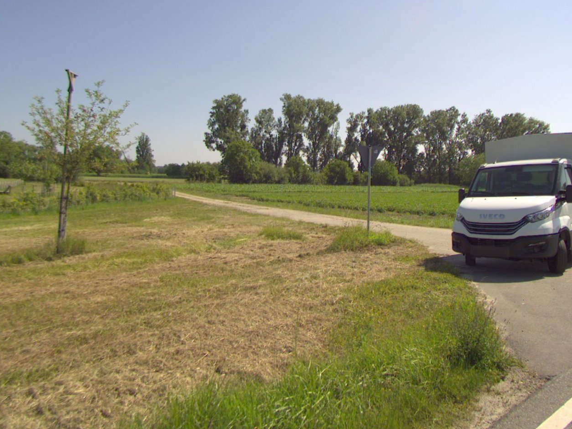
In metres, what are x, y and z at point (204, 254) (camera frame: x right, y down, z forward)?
(-2.01, 0.93, 11.19)

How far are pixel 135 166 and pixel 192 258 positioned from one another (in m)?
2.85

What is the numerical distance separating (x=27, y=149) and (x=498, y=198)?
10483mm

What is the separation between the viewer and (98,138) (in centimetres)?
1016

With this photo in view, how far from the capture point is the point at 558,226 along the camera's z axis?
8.29 metres

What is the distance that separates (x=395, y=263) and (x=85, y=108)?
7922mm

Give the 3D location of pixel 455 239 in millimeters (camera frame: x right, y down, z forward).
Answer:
(3569, 515, 9517)

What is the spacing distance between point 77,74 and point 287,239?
7.01 metres

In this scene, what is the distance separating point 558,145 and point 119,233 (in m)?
13.9

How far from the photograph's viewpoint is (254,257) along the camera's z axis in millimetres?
10704

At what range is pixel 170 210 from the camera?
1076 inches

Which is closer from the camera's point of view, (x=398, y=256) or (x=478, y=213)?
(x=478, y=213)

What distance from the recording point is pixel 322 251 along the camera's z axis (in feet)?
37.0

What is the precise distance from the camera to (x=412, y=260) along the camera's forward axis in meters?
10.2

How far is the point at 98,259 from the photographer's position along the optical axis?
34.8 ft

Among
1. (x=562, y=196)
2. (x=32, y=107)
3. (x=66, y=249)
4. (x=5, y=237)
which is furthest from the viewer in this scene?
(x=5, y=237)

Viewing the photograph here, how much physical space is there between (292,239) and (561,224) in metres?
7.07

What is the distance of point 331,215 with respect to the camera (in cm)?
2511

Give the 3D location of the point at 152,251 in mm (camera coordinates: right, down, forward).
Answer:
(-3427, 903, 11732)

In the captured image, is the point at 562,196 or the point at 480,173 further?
the point at 480,173

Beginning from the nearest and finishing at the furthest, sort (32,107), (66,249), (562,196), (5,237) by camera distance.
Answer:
(562,196) → (32,107) → (66,249) → (5,237)

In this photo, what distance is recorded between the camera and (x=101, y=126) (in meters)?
10.6

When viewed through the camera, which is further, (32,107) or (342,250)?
(342,250)
